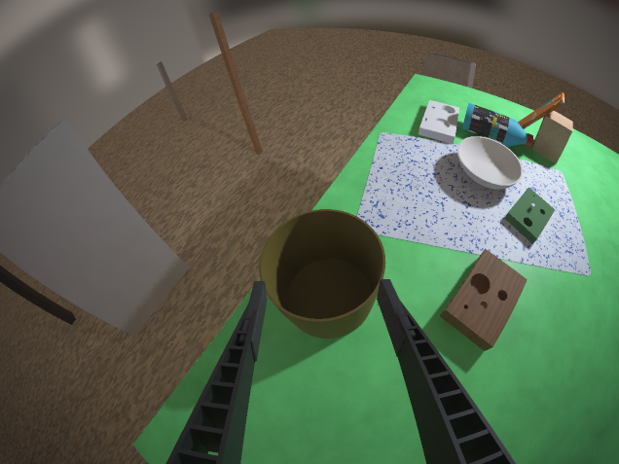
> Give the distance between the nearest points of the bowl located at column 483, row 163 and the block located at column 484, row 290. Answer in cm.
12.3
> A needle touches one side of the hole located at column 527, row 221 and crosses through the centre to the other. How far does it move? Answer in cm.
1.9
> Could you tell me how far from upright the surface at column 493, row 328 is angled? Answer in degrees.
90
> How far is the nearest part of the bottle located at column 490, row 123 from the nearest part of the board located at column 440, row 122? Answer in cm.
1.4
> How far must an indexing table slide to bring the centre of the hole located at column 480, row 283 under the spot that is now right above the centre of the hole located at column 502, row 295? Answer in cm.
3.7
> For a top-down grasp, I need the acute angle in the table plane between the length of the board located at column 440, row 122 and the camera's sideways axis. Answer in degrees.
61
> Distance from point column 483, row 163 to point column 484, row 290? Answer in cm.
27.1
